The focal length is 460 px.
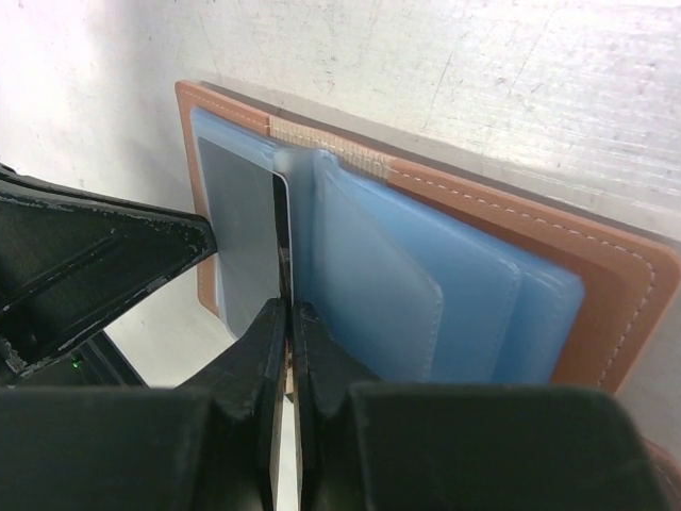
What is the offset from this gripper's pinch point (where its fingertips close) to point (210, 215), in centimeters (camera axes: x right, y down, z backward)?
(-3.5, -3.4, -3.2)

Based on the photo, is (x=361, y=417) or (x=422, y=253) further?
(x=422, y=253)

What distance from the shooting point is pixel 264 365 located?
8.9 centimetres

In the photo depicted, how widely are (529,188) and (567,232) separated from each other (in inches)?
0.46

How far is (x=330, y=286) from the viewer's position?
14.7 cm

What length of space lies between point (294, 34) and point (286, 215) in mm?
53

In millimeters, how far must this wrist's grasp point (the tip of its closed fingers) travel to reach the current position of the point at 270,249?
22

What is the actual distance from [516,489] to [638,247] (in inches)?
2.91

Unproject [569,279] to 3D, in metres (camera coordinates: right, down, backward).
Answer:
(0.046, 0.005, -0.097)

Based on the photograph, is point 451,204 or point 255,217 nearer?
point 451,204

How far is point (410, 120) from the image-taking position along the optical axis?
115 mm

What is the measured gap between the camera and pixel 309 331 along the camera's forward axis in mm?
112

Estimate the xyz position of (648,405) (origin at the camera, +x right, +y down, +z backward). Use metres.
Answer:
(0.061, 0.030, -0.098)

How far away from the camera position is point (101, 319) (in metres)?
0.161

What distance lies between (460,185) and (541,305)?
31 millimetres

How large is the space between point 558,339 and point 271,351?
2.39 inches

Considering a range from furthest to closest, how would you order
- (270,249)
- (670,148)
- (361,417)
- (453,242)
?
(270,249)
(453,242)
(670,148)
(361,417)

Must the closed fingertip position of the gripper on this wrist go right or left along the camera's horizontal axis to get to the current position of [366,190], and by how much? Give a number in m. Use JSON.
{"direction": "right", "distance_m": 0.024}

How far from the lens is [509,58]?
3.76 inches

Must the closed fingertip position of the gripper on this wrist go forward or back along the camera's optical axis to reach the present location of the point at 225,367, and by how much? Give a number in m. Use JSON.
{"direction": "back", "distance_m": 0.061}

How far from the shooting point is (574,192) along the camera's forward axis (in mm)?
95

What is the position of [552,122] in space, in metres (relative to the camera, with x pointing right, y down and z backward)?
(0.041, -0.026, -0.094)

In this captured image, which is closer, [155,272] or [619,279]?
[619,279]

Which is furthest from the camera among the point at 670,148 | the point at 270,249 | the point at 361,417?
the point at 270,249

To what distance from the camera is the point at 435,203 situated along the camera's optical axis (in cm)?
11.6

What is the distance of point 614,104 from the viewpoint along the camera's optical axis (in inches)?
3.39
